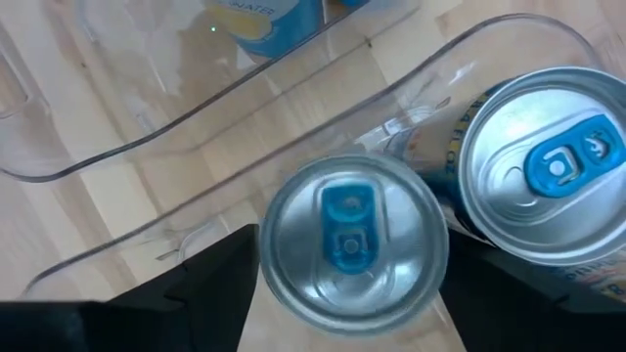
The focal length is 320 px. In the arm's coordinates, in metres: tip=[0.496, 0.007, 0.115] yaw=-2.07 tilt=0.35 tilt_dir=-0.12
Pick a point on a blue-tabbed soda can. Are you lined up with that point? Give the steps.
Blue-tabbed soda can: at (341, 248)
Spot straight below the gripper: (345, 230)
Gap right in the image: about 0.000 m
Gap up in the image: about 0.000 m
Image right, in the arm's axes = (cos(yaw), sin(yaw)) = (cos(-2.07), sin(-2.07)) = (-0.479, -0.878)
Image up, in the arm's axes = (-sin(yaw), cos(yaw)) = (0.878, -0.479)
Move = gap right * image right + gap up * image up = 0.000 * (-0.479, -0.878) + 0.000 * (0.878, -0.479) = (0.000, 0.000) m
Target = tip + move = (0.496, 0.007) + (0.000, 0.000) = (0.496, 0.007) m
Distance to move = sqrt(0.000^2 + 0.000^2) = 0.000 m
Lined up (within 0.02 m)? 0.000 < 0.02, so yes
